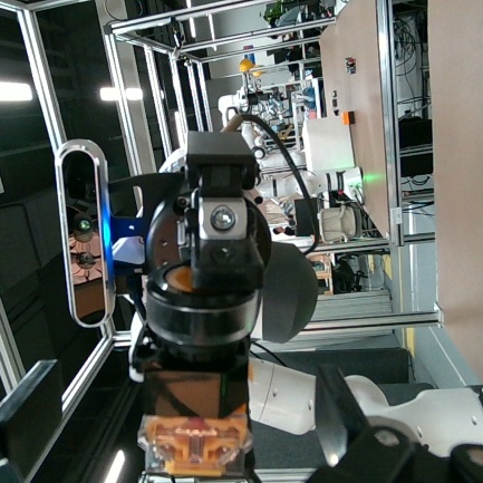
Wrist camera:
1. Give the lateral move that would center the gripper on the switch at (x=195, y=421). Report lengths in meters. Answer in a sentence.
To be in line with the switch at (x=195, y=421), the fingertips should slide 0.003 metres to the right.
